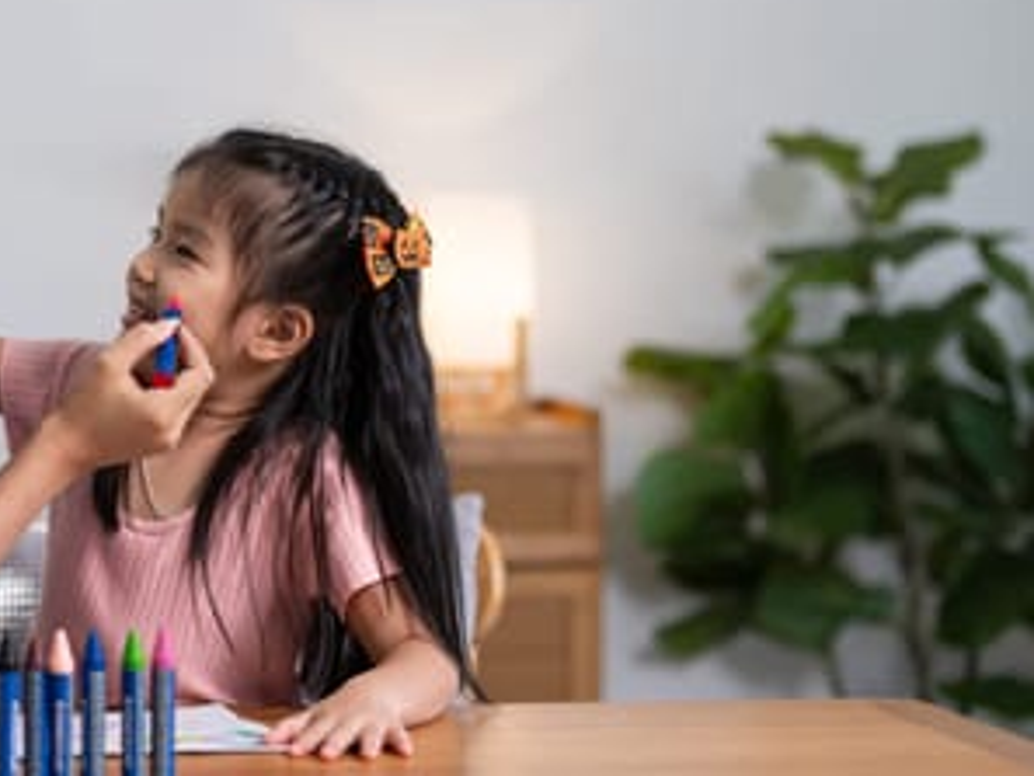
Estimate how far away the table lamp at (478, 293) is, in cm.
449.9
